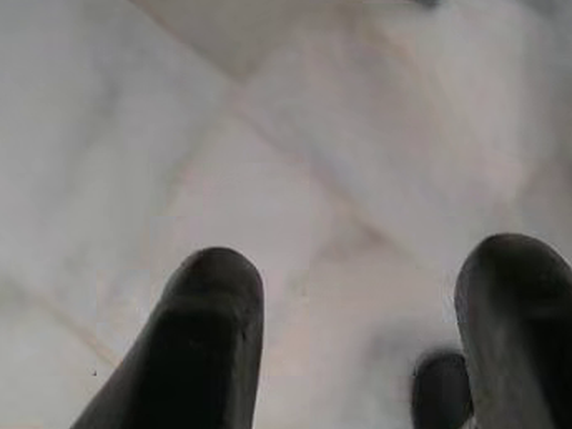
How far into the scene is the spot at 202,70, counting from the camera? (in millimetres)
658 mm.

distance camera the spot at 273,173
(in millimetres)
645 mm.

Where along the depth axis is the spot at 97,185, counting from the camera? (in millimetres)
658 mm.

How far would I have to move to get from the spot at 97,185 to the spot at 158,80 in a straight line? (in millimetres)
116 mm.

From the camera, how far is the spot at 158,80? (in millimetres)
661 mm.

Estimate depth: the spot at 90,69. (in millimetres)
669 mm.

